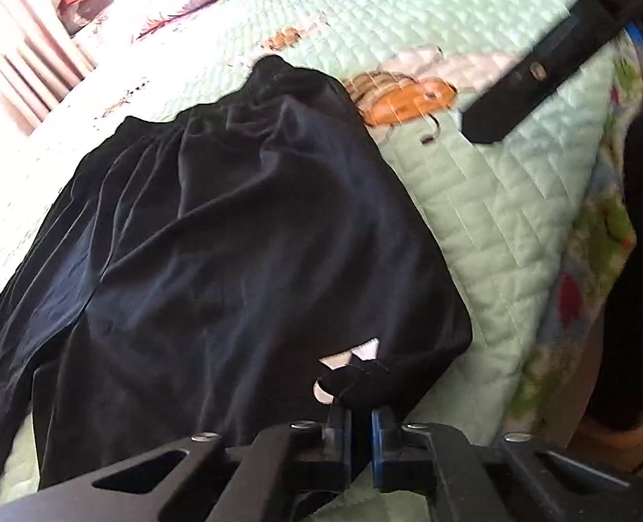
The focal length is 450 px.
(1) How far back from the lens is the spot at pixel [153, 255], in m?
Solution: 0.317 m
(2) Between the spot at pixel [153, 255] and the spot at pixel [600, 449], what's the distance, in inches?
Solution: 23.7 in
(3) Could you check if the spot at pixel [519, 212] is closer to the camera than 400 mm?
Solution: yes
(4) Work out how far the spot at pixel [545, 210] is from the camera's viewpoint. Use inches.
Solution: 8.3 in
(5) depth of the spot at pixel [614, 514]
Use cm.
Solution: 5.3 cm
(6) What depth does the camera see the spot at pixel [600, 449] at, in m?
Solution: 0.503 m
